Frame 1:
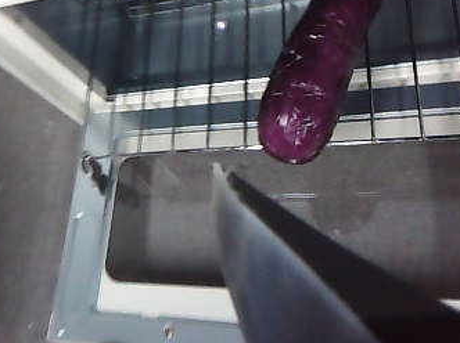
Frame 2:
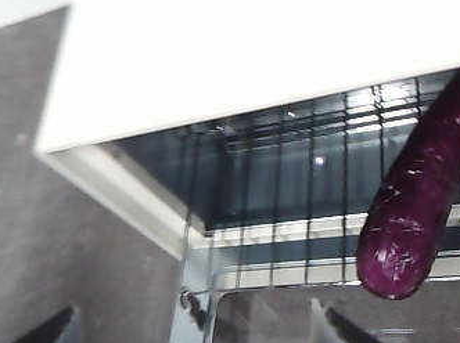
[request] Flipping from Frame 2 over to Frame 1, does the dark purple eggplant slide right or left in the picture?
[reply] Left.
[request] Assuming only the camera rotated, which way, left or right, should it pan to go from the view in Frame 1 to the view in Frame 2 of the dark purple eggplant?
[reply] Left.
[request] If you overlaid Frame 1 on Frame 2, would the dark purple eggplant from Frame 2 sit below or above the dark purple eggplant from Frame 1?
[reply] Below.
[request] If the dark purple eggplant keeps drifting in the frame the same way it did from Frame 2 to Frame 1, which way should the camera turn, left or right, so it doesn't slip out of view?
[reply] Left.
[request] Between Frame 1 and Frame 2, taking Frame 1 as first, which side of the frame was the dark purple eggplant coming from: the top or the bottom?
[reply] The top.
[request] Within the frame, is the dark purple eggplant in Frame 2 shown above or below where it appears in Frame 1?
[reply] Below.
